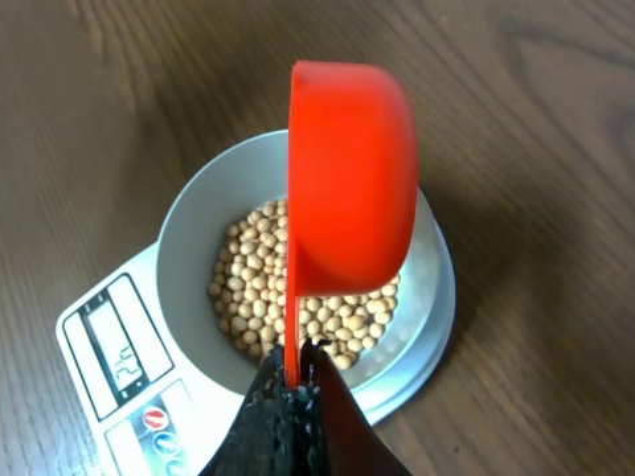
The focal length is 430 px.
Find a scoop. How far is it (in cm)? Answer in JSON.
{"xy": [351, 124], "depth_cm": 9.5}
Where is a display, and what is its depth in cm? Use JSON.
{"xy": [119, 356], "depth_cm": 24.6}
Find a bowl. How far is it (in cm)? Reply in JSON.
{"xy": [240, 180], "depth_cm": 21.1}
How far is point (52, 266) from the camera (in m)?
0.298
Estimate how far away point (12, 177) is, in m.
0.334
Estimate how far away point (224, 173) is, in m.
0.204
